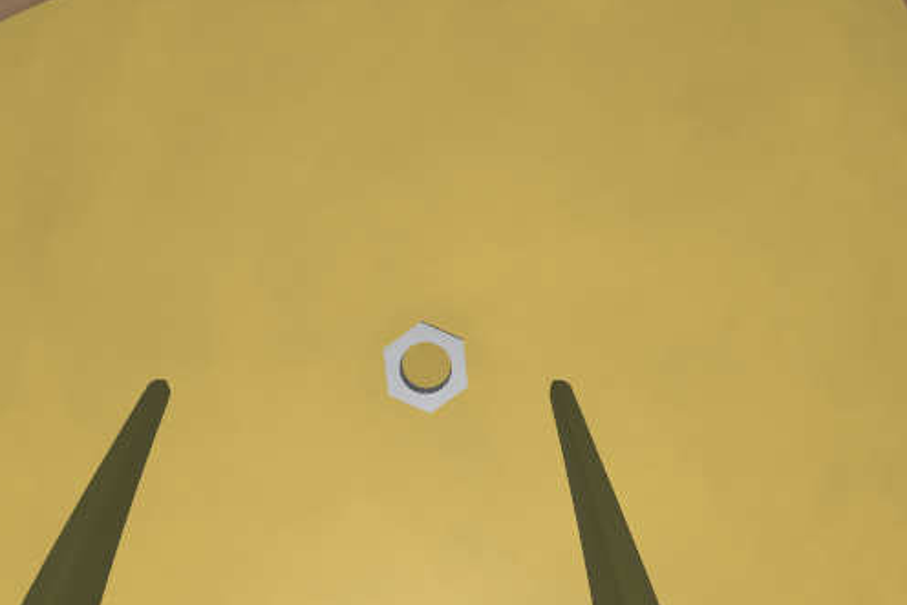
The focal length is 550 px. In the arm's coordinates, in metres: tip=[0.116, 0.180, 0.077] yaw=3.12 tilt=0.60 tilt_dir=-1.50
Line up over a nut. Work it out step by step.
Nut: pixel (425, 393)
Where the gripper would land if lowered vertically: (379, 365)
Error right in the picture ≈ 0.012 m
Error up in the picture ≈ -0.006 m
Picture right, in the arm's axes = (cos(yaw), sin(yaw)) = (cos(3.12), sin(3.12)) = (-1.000, 0.022)
Picture up, in the arm's axes = (-sin(yaw), cos(yaw)) = (-0.022, -1.000)
Move = error right × picture right + error up × picture up = 0.012 × (-1.000, 0.022) + (-0.006) × (-0.022, -1.000) = (-0.012, 0.006) m
New position = tip + move = (0.116, 0.180) + (-0.012, 0.006) = (0.104, 0.186) m
Distance to move = √((-0.012)² + 0.006²) = 0.013 m
Lined up to begin with (within 0.02 m)? 0.013 < 0.02, so yes
